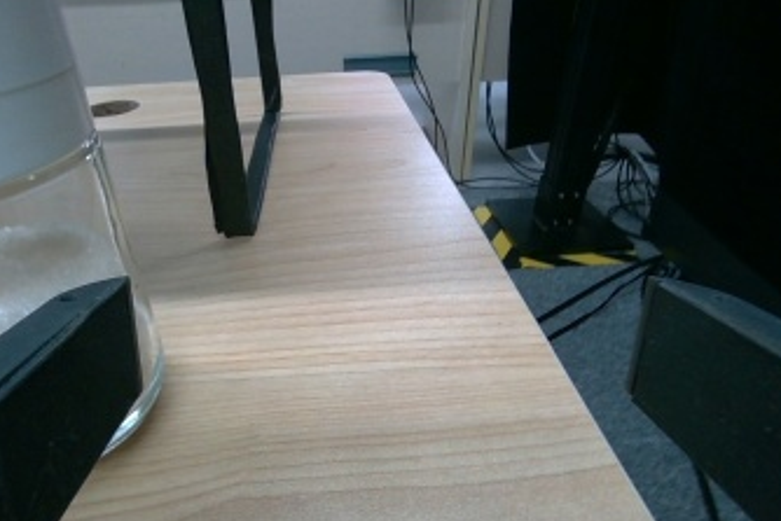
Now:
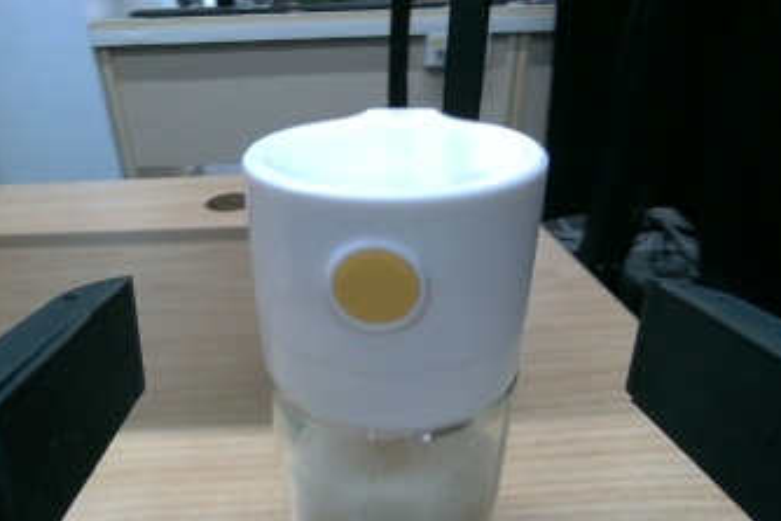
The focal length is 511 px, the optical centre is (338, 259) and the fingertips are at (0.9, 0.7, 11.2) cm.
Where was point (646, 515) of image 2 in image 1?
[362, 376]
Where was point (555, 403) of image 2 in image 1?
[331, 278]
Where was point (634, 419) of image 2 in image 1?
[409, 291]
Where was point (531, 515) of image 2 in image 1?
[244, 377]
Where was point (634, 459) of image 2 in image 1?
[385, 325]
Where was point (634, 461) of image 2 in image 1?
[383, 328]
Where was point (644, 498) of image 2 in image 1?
[372, 361]
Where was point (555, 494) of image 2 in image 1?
[280, 357]
